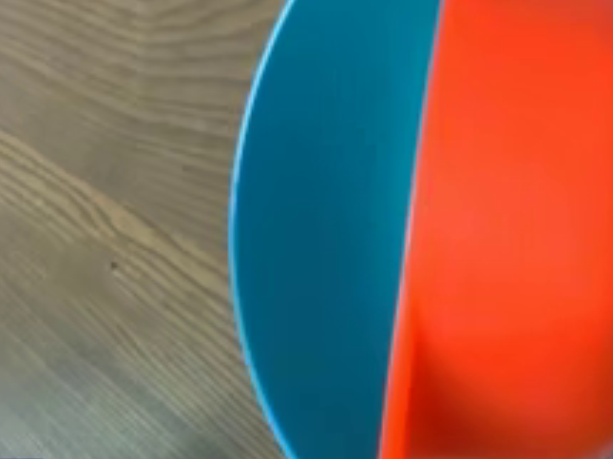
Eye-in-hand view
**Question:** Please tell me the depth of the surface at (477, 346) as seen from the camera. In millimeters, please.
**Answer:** about 101 mm

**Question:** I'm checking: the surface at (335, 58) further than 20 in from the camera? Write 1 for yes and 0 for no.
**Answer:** 0

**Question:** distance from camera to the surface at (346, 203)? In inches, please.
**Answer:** about 10.1 in

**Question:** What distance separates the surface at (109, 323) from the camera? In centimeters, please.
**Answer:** about 45.8 cm

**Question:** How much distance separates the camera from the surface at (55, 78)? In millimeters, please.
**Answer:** about 519 mm

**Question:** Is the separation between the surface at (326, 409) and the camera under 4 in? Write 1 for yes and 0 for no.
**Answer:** 0

